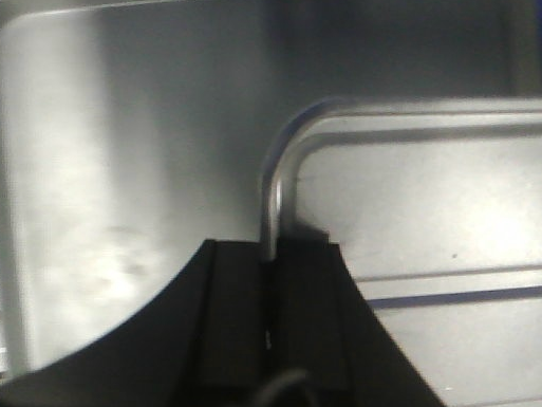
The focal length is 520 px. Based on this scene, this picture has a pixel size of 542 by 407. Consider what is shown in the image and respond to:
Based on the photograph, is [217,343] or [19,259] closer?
[217,343]

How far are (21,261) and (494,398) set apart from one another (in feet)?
0.806

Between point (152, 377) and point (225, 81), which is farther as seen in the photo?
point (225, 81)

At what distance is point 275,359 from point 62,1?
0.280 meters

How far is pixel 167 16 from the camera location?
0.297 m

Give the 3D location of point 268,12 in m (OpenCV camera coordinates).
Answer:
(-0.001, -0.115, 0.308)

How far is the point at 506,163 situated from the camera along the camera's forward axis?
12.8 centimetres

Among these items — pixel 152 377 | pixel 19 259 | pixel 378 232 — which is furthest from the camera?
pixel 19 259

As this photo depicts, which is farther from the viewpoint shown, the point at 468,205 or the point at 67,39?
the point at 67,39

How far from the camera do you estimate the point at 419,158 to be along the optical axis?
0.406 ft

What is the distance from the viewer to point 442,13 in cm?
30.2

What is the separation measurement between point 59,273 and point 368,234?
0.709 ft

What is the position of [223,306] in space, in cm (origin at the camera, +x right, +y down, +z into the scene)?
(-0.8, 1.8, 9.2)

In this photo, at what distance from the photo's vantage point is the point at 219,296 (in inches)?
3.72

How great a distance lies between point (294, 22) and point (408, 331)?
0.744 feet

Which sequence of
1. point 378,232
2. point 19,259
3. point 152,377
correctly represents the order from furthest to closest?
point 19,259 > point 378,232 > point 152,377

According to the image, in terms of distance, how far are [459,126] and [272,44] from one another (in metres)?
0.209

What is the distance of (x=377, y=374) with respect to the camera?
73 mm

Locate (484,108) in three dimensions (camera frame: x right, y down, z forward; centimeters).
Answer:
(4.9, -2.2, 12.0)

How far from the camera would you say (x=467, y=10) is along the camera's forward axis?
0.302 meters

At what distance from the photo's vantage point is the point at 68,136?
0.295m

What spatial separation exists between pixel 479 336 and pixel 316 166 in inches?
2.50

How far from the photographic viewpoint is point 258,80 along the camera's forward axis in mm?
306
